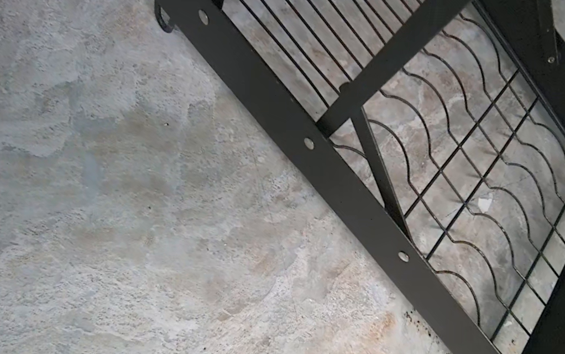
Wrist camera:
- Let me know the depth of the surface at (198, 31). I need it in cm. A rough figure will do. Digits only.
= 26
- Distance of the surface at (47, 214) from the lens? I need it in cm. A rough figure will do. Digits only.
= 25
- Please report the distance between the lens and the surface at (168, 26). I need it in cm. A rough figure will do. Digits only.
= 30
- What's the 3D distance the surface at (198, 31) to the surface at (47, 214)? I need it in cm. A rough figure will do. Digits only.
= 14
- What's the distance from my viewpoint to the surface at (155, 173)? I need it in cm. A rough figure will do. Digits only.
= 27
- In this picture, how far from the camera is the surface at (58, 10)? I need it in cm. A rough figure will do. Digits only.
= 29
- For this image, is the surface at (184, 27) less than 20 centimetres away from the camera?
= No
